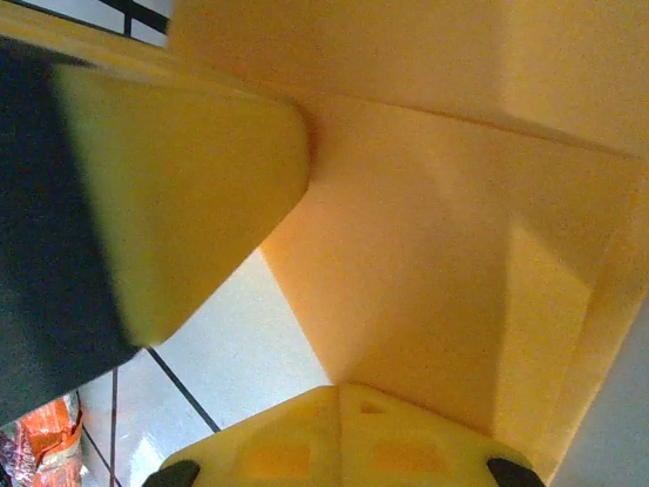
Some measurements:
Operator: Find the depth of the spot at pixel (453, 263). Report lengths in centimeters.
Robot: Roughly 7.0 centimetres.
Operator: Find the depth of the spot at pixel (255, 478). Report lengths in centimeters.
Robot: Roughly 6.0 centimetres.
Operator: Find the depth of the spot at pixel (315, 473). Report lengths in centimeters.
Robot: Roughly 6.0 centimetres.
Operator: Find the depth of the spot at pixel (372, 222). Report lengths in centimeters.
Robot: Roughly 7.9 centimetres.
